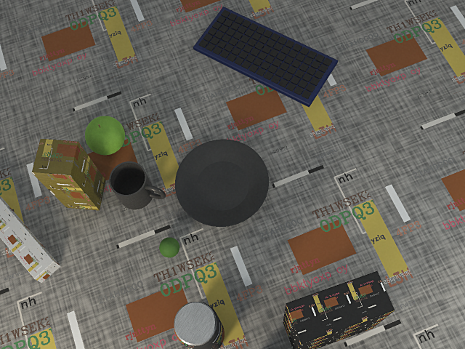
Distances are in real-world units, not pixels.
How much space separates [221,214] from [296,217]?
15.2 cm

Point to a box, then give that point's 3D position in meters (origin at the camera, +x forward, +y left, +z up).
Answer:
(337, 313), at (0.881, -0.160, -0.211)

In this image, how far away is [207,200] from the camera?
1.18 metres

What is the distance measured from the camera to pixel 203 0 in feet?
4.52

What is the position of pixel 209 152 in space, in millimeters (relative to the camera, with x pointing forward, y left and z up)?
(1208, 48, 46)

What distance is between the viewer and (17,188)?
121.8cm

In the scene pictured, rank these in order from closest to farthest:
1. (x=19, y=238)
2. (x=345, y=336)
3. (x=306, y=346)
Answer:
(x=306, y=346) → (x=345, y=336) → (x=19, y=238)

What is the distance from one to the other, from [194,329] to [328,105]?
1.885ft

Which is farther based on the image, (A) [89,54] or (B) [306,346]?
(A) [89,54]

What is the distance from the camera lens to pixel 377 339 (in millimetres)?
1059

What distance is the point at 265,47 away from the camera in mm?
1296

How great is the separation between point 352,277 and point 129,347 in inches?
17.36

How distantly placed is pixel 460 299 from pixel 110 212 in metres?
0.70

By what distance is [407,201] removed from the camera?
1157 millimetres

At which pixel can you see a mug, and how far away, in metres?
[131, 182], 1.203 metres

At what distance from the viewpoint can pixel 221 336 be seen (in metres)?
1.02

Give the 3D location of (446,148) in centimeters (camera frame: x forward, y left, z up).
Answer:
(119.5, -44.3, 5.3)

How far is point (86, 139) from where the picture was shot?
118.9 cm
